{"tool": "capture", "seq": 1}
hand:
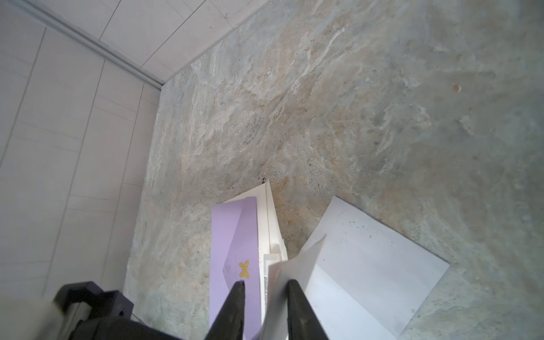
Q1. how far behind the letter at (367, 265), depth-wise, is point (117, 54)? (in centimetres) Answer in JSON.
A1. {"result_cm": 42.5}

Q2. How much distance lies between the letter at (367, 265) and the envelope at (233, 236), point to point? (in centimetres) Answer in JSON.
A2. {"result_cm": 21.7}

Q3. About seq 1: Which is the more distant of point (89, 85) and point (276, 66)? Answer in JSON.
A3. {"result": "point (89, 85)"}

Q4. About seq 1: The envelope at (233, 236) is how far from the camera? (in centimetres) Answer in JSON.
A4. {"result_cm": 34.9}

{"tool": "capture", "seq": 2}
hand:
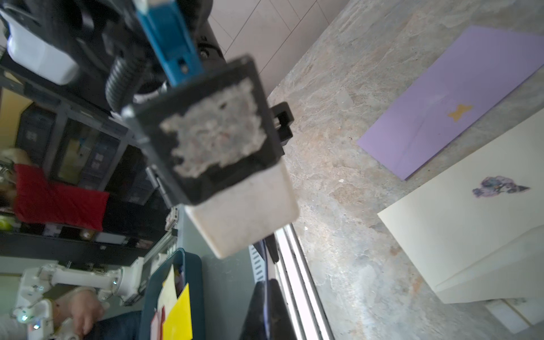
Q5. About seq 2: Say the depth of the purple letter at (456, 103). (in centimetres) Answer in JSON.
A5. {"result_cm": 27.7}

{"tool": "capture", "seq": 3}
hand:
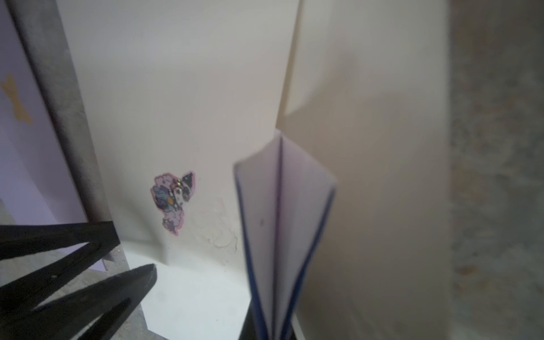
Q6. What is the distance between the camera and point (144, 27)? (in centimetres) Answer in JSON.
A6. {"result_cm": 7.4}

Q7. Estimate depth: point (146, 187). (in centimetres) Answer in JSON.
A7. {"result_cm": 10.2}

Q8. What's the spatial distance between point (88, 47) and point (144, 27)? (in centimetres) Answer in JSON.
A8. {"result_cm": 3.4}

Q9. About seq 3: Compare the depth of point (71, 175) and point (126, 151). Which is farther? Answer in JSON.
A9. {"result": "point (71, 175)"}

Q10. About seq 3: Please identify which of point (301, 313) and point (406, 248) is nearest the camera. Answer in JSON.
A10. {"result": "point (406, 248)"}

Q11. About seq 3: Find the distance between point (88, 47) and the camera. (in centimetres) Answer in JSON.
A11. {"result_cm": 8.5}

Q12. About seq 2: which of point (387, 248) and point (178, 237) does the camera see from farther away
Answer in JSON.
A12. {"result": "point (178, 237)"}

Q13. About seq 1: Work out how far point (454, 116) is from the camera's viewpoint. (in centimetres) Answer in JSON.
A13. {"result_cm": 20.2}

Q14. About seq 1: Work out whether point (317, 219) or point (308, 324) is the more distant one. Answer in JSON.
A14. {"result": "point (317, 219)"}

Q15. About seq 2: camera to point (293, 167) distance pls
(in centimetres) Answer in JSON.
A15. {"result_cm": 46.5}

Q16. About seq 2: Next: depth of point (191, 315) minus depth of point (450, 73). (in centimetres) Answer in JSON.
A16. {"result_cm": 16.7}

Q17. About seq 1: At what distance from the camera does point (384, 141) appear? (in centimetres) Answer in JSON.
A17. {"result_cm": 23.7}

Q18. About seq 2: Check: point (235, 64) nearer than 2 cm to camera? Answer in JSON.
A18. {"result": false}

